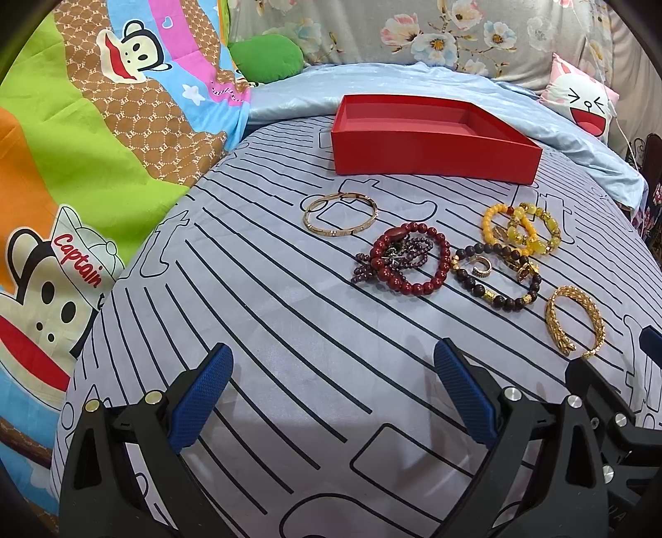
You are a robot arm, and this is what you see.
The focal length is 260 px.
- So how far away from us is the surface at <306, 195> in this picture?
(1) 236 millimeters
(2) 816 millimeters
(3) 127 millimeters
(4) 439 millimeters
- 1
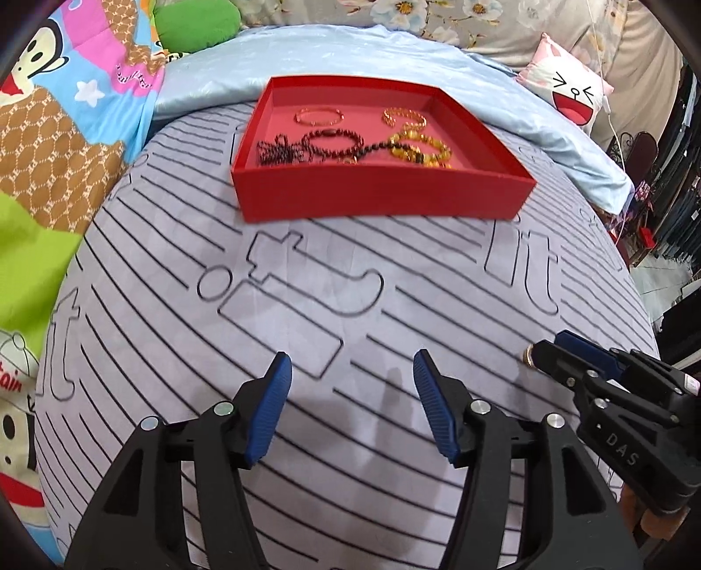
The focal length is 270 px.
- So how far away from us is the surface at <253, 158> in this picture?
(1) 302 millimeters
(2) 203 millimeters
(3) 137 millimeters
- 2
